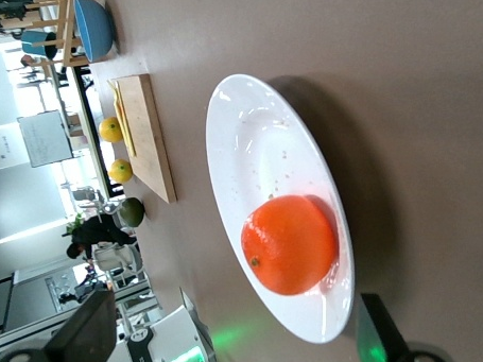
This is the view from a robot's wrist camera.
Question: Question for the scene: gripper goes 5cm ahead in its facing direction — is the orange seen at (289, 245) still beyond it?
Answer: yes

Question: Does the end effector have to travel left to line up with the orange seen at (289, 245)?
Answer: no

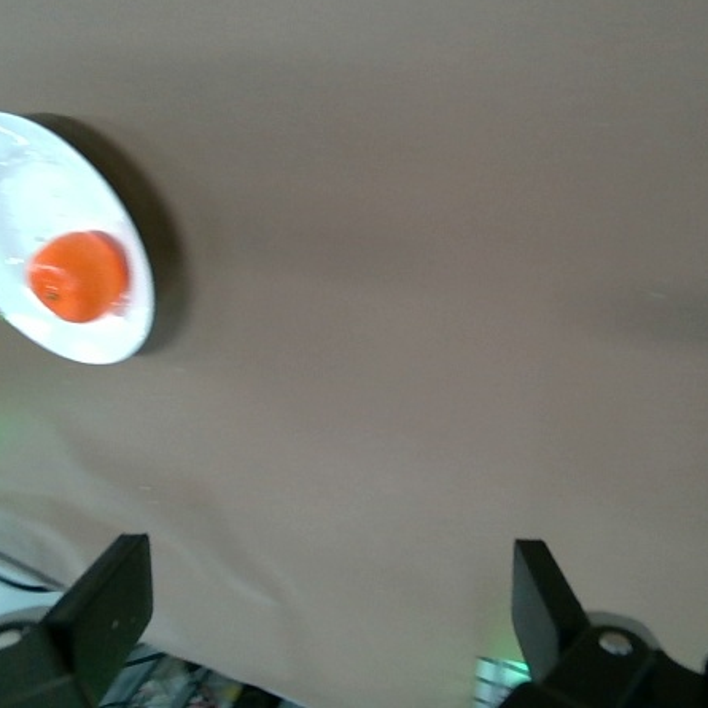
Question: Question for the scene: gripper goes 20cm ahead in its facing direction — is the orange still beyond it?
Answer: yes

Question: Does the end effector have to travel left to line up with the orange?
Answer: yes

